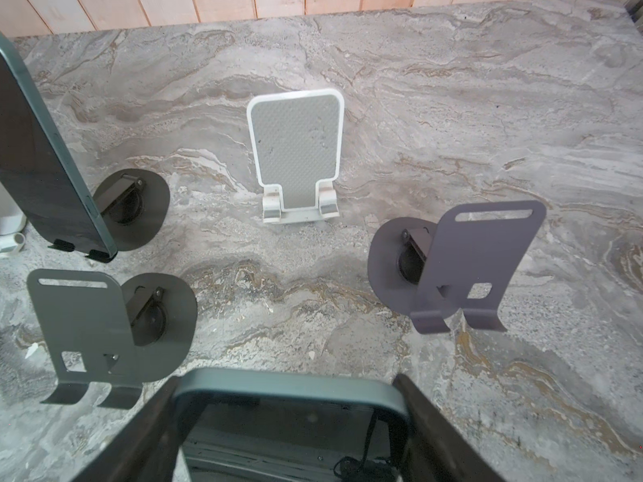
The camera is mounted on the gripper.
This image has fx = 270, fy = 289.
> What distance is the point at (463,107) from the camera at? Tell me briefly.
Approximately 304 millimetres.
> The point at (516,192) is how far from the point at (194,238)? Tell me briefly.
It comes to 303 millimetres.
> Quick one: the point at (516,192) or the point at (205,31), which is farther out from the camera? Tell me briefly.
Looks like the point at (205,31).
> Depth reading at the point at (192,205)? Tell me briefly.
The depth is 251 millimetres.
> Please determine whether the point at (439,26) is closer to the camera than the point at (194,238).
no
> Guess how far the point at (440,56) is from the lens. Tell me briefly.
Depth: 326 millimetres.
